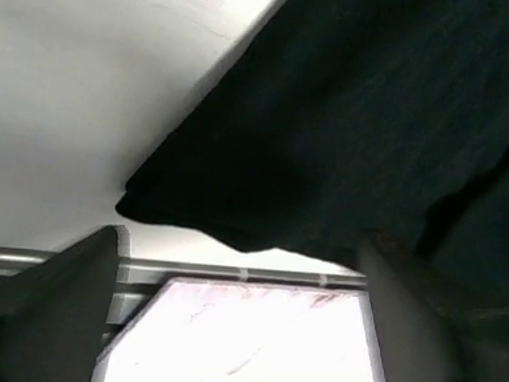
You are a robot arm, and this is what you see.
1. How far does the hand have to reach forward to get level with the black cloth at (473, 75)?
Roughly 0.052 meters
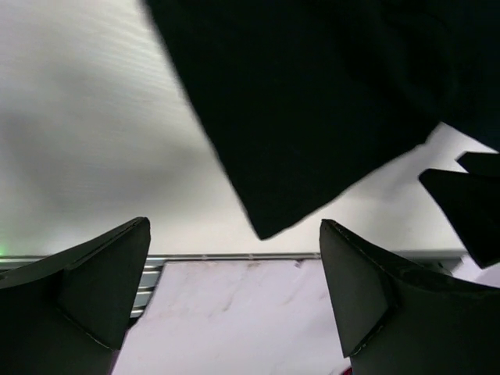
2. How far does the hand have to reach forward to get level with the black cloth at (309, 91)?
Roughly 0.110 meters
